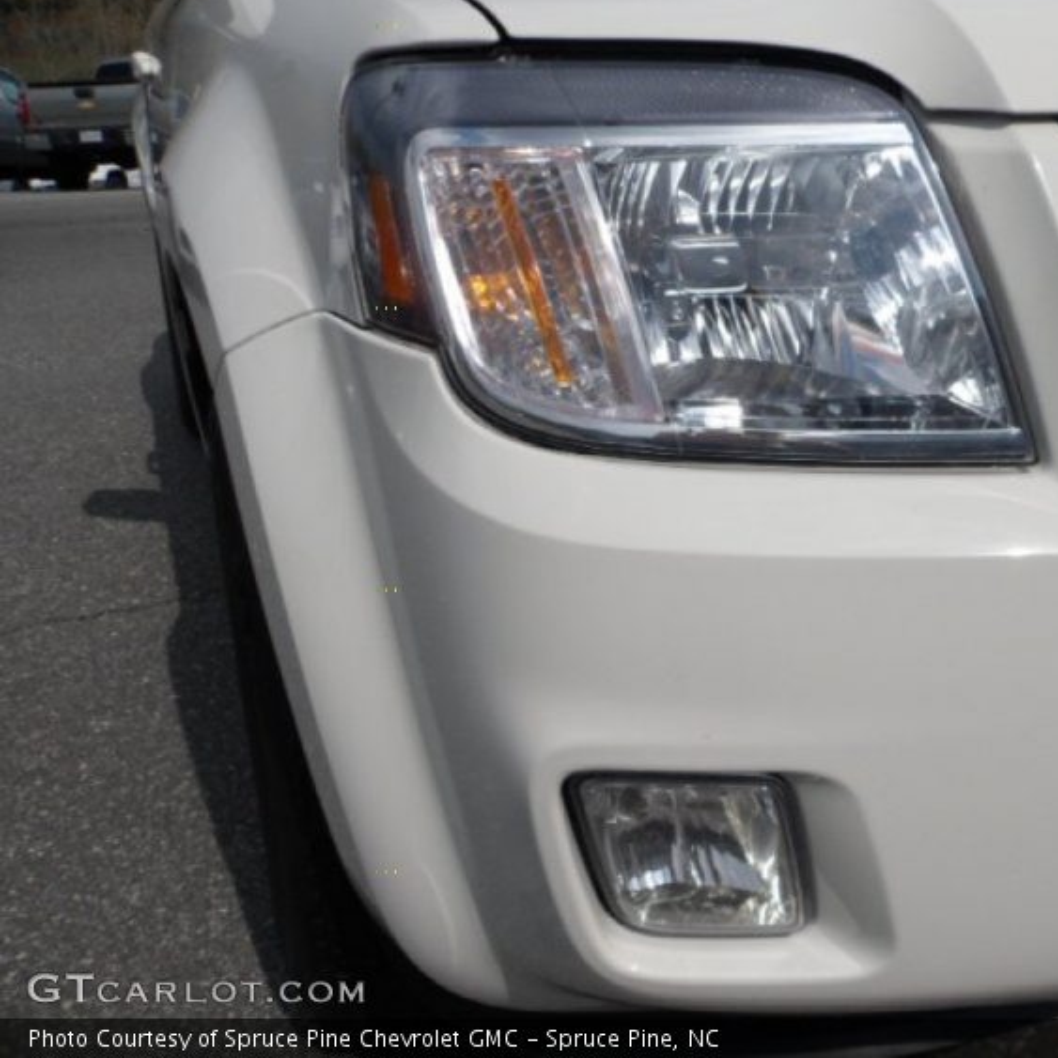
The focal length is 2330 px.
Q: What is the depth value of the headlight lens at column 684, row 262?
A: 8.0 feet
B: 4.5 feet
C: 14.4 feet
A: B
